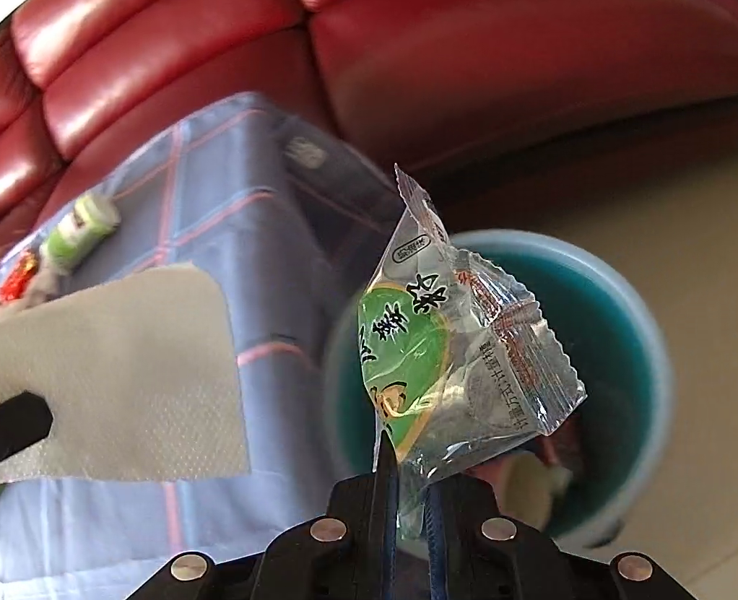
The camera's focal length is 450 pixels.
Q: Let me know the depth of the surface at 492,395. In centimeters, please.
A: 9.2 centimeters.
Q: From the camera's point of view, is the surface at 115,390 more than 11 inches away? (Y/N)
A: N.
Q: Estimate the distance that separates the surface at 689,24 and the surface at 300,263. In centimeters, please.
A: 68.6 centimeters.
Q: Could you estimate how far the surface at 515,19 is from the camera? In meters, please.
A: 0.532 meters.
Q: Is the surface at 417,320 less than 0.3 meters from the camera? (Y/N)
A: Y.
